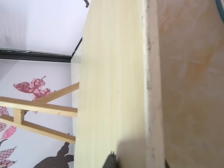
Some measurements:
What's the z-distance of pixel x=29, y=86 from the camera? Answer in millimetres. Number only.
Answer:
890
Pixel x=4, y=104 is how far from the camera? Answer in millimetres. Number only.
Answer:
411
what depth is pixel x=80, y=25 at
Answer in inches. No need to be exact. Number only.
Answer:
26
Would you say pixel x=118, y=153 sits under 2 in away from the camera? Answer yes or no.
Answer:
No
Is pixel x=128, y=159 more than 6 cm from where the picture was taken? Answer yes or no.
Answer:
Yes
